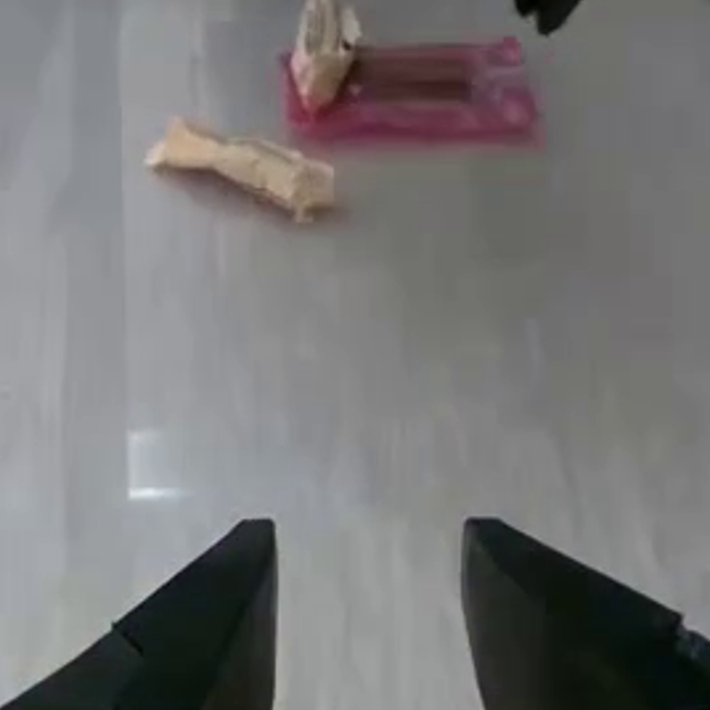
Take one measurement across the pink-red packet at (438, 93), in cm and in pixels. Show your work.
Real span ≈ 11.3 cm
Edge pixels: (284, 102), (530, 88)
Span in pixels = √((530 − 284)² + (102 − 88)²) = 246 px
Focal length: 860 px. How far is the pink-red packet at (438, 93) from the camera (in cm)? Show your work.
Depth = focal length × real span / span in pixels = 860 × 11.3 / 246 = 39.5 cm
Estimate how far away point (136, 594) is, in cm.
26.0
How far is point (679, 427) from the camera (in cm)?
29.6
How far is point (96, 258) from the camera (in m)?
0.330
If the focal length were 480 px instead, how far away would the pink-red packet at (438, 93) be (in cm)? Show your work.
Depth = focal length × real span / span in pixels = 480 × 11.3 / 246 = 22.0 cm
